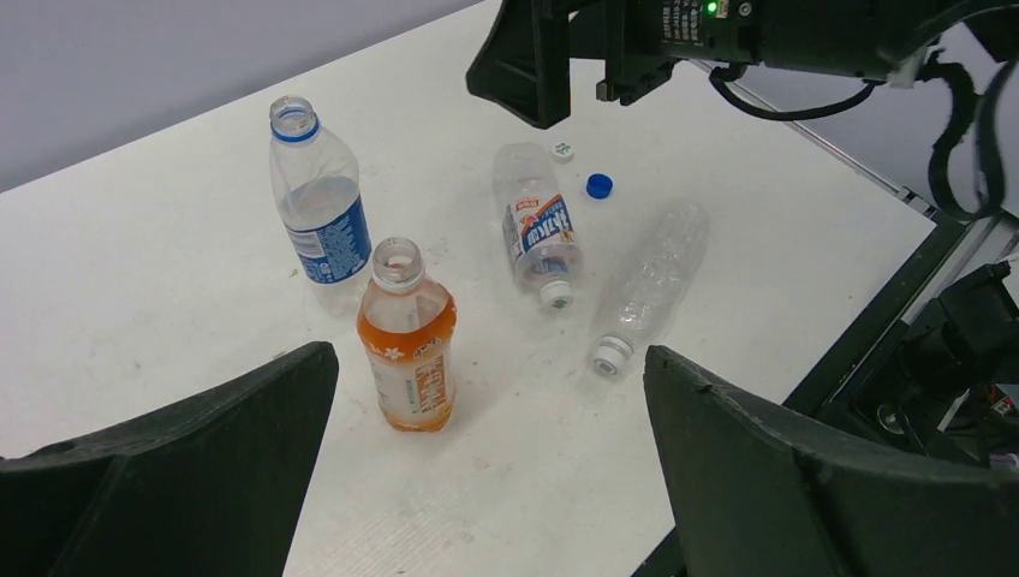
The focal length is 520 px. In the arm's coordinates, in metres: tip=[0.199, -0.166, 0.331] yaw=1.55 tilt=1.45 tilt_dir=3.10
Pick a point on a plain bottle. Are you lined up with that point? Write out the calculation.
Plain bottle: pixel (655, 272)
Where the gripper would land if lowered vertically: (460, 526)
Offset right in the image ≈ 0.190 m
Offset up in the image ≈ 0.248 m
Image right, in the arm's axes = (cos(yaw), sin(yaw)) = (cos(1.55), sin(1.55)) = (0.021, 1.000)
Image up, in the arm's axes = (-sin(yaw), cos(yaw)) = (-1.000, 0.021)
Move = offset right × image right + offset up × image up = 0.190 × (0.021, 1.000) + 0.248 × (-1.000, 0.021) = (-0.244, 0.195) m
New position = tip + move = (0.199, -0.166) + (-0.244, 0.195) = (-0.045, 0.029) m
Distance to move = √((-0.244)² + 0.195²) = 0.312 m
Lined up (within 0.02 m)? 0.312 ≥ 0.02, so no
